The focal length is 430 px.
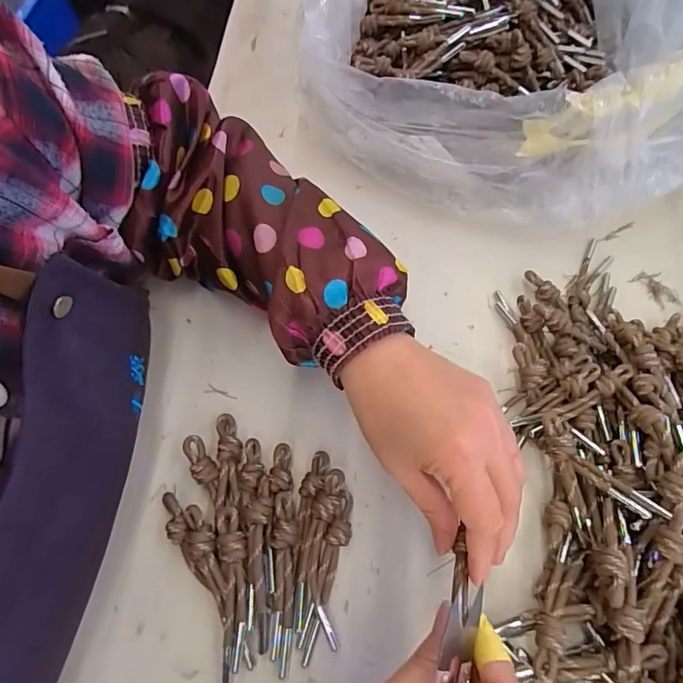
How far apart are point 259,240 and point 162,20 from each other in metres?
1.033

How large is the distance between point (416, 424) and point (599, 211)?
261 millimetres

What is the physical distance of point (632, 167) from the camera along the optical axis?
0.314 metres

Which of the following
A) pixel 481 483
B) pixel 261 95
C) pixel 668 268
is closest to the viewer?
pixel 481 483

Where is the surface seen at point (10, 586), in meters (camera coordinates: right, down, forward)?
(-0.144, 0.106, 0.197)

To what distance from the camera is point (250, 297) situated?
302 millimetres

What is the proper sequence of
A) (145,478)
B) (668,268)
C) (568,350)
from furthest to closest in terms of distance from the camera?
(668,268) > (568,350) > (145,478)

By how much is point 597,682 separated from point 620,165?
13.35 inches

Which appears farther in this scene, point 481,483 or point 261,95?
point 261,95

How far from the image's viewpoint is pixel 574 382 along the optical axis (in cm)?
29.7

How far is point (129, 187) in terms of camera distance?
26.3 centimetres

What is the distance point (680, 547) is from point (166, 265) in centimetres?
36.0

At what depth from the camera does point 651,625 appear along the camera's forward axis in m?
0.244

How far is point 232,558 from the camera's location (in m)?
0.254

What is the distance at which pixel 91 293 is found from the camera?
9.34 inches

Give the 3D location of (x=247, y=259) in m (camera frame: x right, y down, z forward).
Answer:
(-0.060, -0.054, 0.279)

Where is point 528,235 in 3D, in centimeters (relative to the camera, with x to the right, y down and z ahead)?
(16.1, -9.2, 36.3)

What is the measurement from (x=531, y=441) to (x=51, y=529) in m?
0.287

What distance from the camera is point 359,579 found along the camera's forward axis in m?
0.272

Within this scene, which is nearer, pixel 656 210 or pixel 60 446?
pixel 60 446

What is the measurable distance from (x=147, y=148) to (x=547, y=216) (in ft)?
1.005

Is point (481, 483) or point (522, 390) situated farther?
point (522, 390)

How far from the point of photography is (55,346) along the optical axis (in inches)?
8.57
